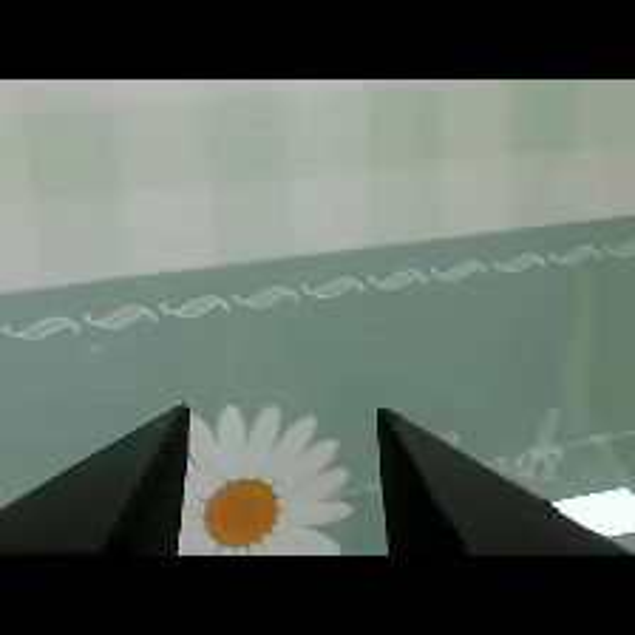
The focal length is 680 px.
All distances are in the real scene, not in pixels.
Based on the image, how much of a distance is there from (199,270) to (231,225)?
26 millimetres

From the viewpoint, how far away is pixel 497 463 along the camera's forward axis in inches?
15.01

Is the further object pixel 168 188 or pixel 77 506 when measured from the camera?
pixel 168 188

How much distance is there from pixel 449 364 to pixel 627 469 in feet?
0.460

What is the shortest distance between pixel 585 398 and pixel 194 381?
22.4cm

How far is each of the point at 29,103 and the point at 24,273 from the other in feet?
0.240

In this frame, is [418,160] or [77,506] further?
[418,160]

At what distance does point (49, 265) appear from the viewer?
0.305 meters

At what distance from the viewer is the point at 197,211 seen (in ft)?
1.040

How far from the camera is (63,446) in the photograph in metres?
0.319

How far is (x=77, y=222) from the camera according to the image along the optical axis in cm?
30.5

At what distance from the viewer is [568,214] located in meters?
0.367

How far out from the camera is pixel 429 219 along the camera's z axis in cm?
34.7

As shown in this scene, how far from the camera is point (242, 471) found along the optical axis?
0.343m

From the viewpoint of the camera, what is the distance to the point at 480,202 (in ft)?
1.156

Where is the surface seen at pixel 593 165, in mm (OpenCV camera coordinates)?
(160, -87, 365)

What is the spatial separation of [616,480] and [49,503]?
0.399 metres

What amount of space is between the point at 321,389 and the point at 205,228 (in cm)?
10.0

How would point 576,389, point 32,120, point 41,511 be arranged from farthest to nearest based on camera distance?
point 576,389, point 32,120, point 41,511

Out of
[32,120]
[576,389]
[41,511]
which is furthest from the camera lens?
[576,389]

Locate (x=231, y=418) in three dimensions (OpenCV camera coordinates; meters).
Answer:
(-0.032, 0.044, 0.338)

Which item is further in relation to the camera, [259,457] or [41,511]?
[259,457]

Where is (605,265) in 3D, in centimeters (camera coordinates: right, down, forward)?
(17.2, -3.5, 37.8)
